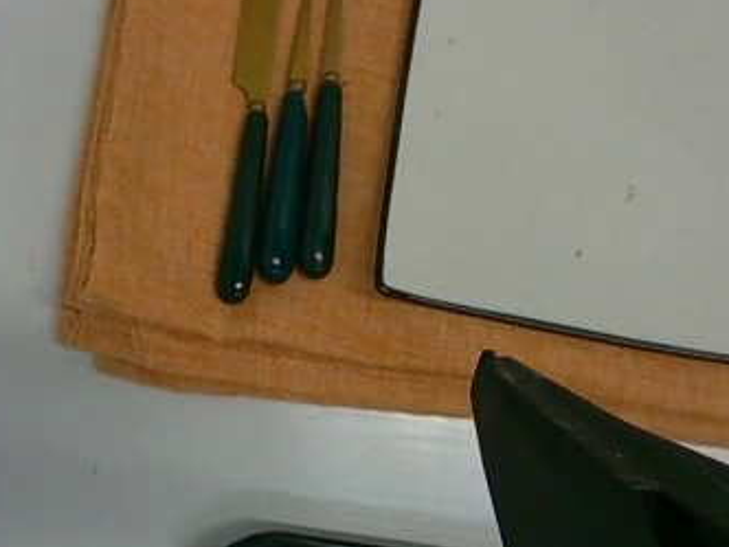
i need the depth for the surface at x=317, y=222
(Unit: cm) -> I'd estimate 35.8 centimeters.
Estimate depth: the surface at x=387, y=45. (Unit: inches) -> Estimated at 14.8 inches.
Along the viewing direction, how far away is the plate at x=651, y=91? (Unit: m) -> Maybe 0.386 meters.
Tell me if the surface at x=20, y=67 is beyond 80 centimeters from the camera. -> no
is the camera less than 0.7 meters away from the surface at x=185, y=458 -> yes
